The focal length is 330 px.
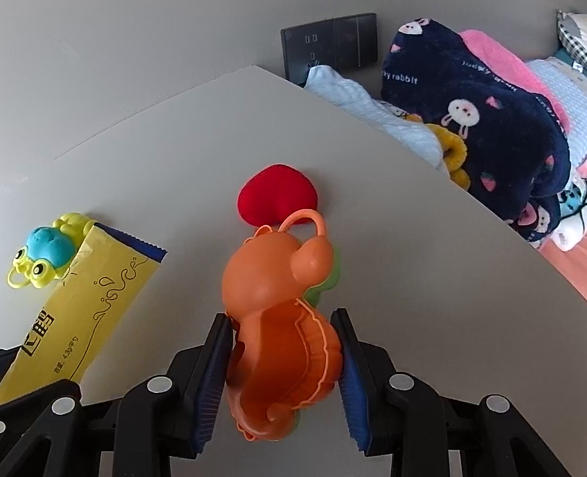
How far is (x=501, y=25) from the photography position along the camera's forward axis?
2.024ft

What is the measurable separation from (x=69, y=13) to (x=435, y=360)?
1.323ft

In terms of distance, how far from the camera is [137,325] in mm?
169

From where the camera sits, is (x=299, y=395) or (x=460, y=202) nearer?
(x=299, y=395)

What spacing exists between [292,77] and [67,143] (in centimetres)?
30.0

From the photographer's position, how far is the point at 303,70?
41.4 centimetres

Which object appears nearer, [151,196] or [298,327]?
[298,327]

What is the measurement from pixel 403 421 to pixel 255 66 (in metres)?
0.407

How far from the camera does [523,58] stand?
0.808 meters

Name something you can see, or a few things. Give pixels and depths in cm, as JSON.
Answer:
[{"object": "dark switch panel", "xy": [330, 43], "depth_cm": 40.4}, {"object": "navy rabbit-print blanket", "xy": [485, 120], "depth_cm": 31.9}, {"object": "orange plastic toy", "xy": [281, 308], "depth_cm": 10.4}]

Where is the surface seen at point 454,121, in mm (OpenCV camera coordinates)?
(196, -140, 346)

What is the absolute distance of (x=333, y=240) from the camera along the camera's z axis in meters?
0.195

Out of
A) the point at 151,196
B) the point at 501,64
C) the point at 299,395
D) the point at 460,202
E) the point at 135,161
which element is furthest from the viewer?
the point at 501,64

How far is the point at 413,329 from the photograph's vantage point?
157 millimetres

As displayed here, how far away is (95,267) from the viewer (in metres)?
0.146

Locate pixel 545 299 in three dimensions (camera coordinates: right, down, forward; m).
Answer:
(0.154, 0.037, 0.155)

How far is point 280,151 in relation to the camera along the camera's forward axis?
10.00 inches

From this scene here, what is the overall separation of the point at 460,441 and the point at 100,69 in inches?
15.47
